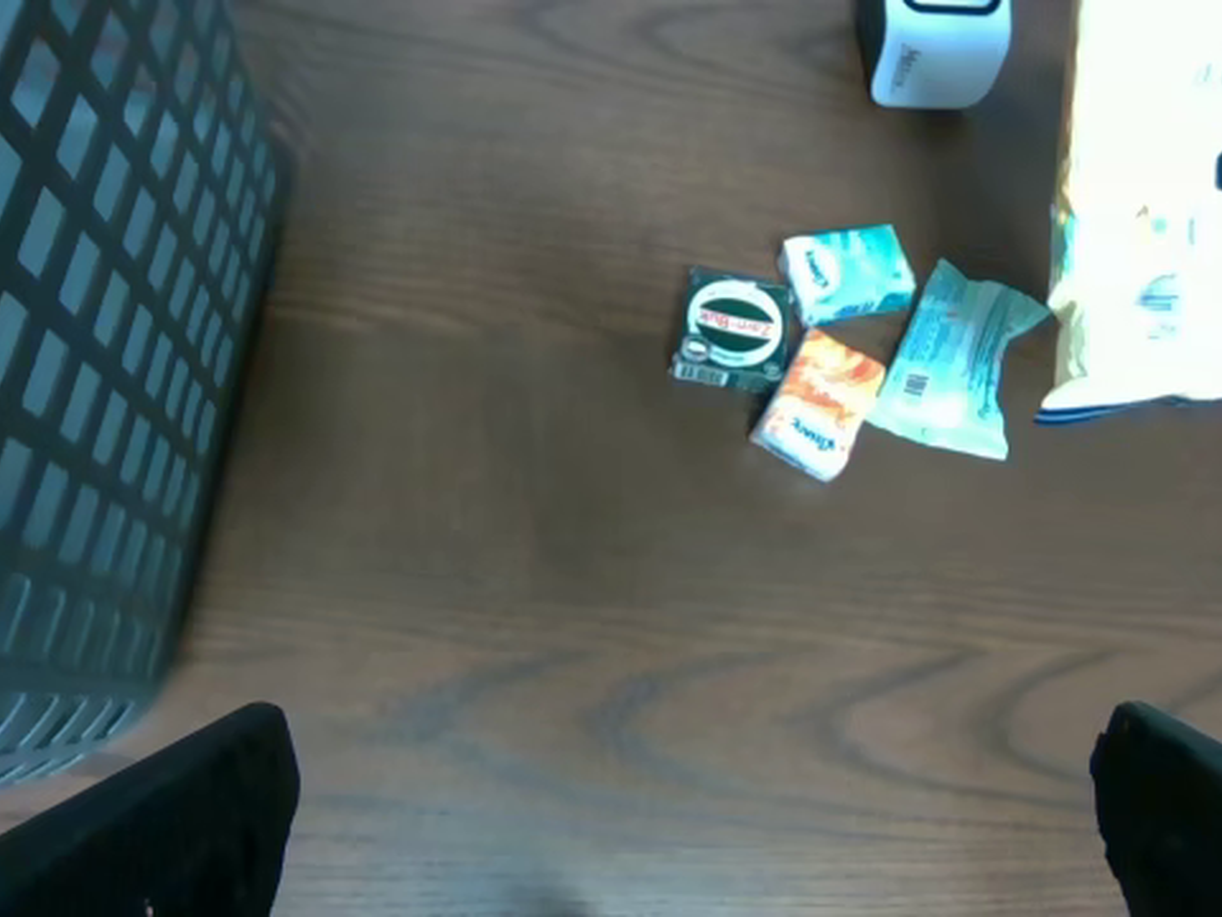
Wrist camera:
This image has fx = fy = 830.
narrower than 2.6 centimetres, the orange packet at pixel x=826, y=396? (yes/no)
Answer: No
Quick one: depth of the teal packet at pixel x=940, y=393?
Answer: 47.4 centimetres
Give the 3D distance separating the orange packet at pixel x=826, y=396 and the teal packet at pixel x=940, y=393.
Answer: 6.8 centimetres
